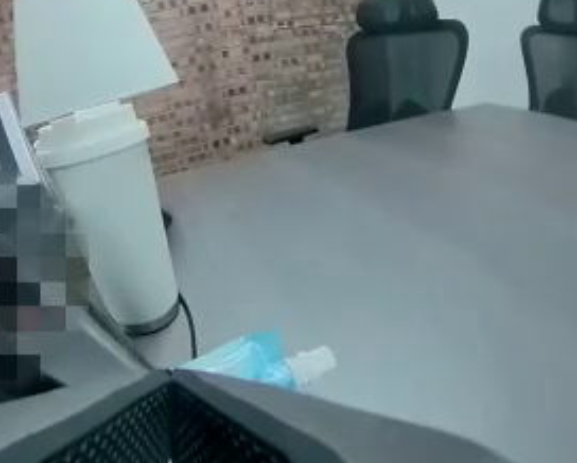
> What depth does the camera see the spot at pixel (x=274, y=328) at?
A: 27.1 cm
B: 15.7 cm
A
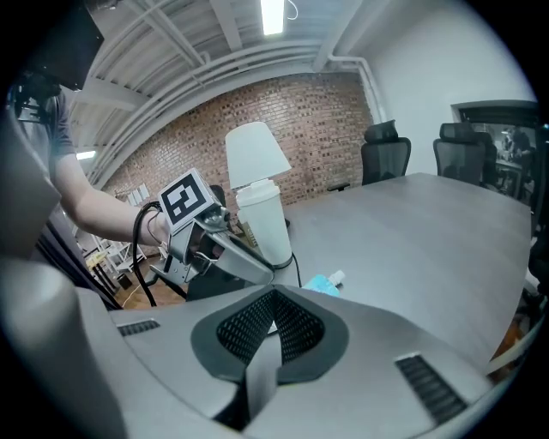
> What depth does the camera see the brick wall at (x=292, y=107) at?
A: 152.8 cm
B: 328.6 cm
A
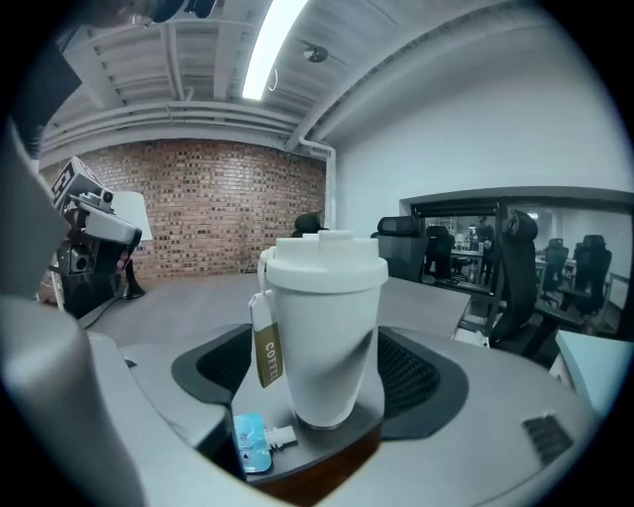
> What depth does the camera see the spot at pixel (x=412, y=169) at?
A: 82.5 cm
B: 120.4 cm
B
